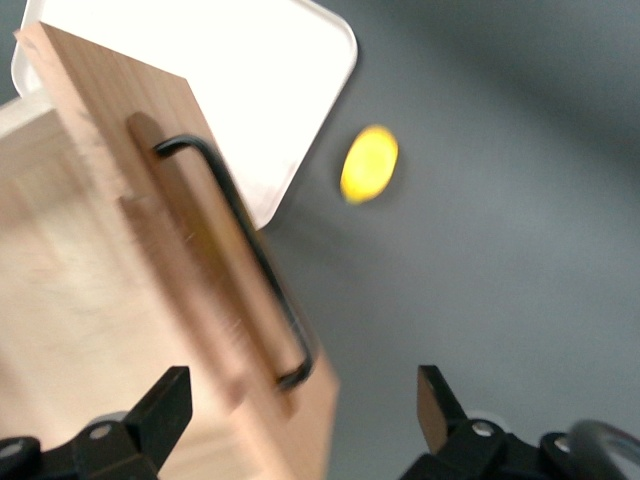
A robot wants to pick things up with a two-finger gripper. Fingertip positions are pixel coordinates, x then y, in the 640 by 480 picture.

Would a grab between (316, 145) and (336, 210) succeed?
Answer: No

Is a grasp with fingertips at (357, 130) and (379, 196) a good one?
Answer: Yes

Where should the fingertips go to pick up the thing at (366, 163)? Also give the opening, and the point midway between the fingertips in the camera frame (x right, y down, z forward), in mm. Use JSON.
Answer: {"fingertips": [[339, 156], [399, 174]], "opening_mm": 74, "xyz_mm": [52, -88, 453]}

